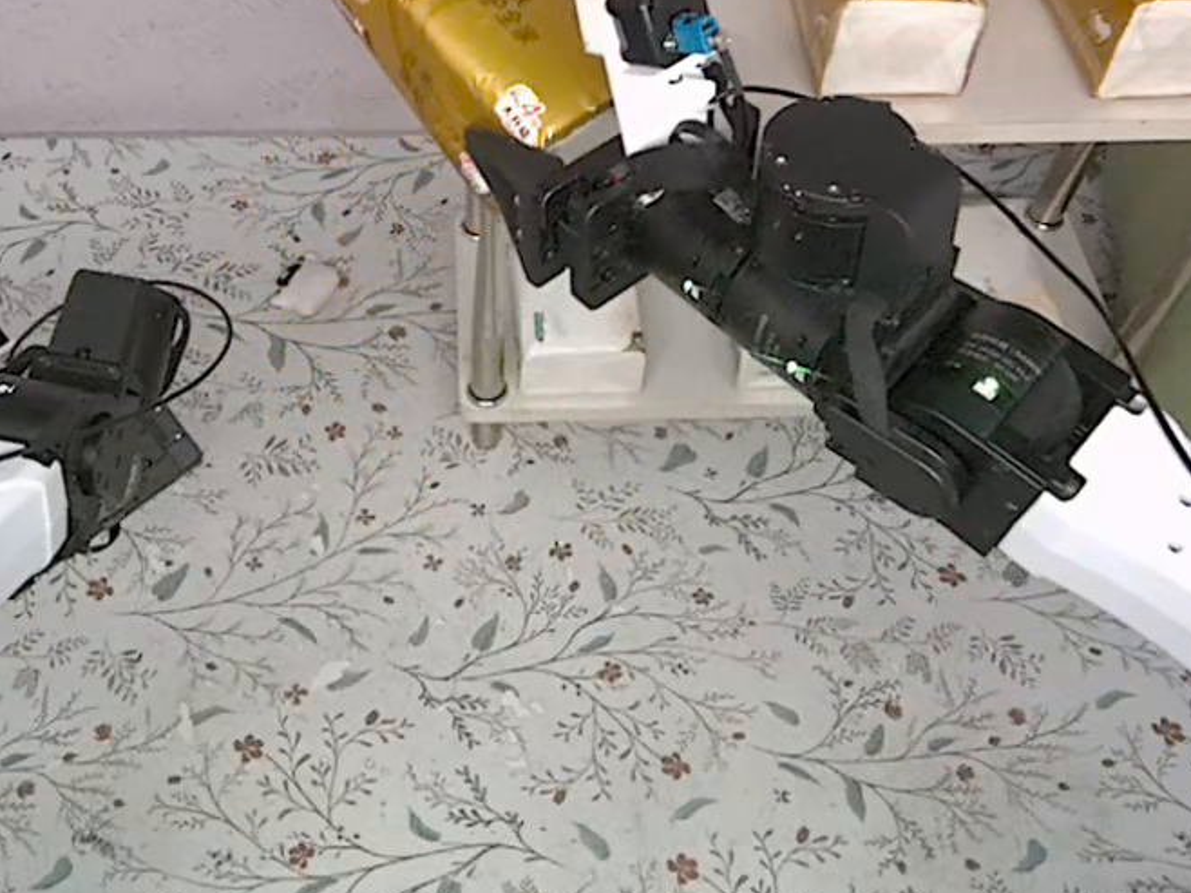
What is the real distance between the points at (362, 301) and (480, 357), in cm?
20.4
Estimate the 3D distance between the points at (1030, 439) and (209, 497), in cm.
66.3
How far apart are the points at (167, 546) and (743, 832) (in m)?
0.441
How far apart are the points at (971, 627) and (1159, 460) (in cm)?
51.9
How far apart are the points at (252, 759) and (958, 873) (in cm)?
45.2
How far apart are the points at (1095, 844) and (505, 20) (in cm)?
65.2
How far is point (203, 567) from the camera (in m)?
0.971
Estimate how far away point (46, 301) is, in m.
1.126
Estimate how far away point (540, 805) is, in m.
0.865
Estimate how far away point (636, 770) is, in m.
0.878
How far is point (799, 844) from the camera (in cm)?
84.8
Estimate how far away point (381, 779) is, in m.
0.875
